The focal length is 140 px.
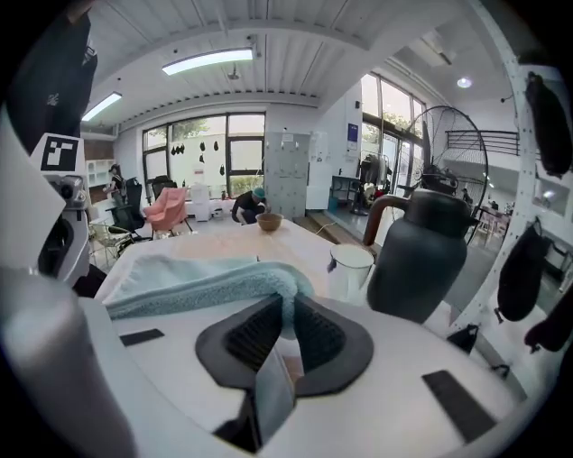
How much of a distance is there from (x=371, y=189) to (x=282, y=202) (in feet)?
8.022

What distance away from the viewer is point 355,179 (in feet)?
9.808

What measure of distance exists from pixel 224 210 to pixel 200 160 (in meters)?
1.493

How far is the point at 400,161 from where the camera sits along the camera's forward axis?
11.550 ft

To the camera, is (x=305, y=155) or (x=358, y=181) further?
(x=358, y=181)

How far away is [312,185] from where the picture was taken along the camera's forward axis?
2.809 meters

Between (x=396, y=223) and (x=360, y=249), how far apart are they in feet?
0.269

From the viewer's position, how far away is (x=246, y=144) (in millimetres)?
2978

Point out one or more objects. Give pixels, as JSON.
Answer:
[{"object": "towel", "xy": [206, 277]}]

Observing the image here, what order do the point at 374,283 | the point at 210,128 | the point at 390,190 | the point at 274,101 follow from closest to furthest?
the point at 374,283 → the point at 274,101 → the point at 210,128 → the point at 390,190

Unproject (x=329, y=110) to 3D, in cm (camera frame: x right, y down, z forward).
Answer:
(104.7, -289.2, 258.5)

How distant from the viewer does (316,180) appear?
2.784 m

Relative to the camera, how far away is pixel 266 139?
238.8 centimetres

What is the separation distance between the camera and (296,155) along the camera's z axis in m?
2.565

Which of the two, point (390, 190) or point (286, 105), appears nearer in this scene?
point (286, 105)

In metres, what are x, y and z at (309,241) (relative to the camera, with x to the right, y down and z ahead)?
(0.084, 0.044, 0.481)

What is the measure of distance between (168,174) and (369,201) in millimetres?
5512

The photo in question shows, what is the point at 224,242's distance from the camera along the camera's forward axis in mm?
443
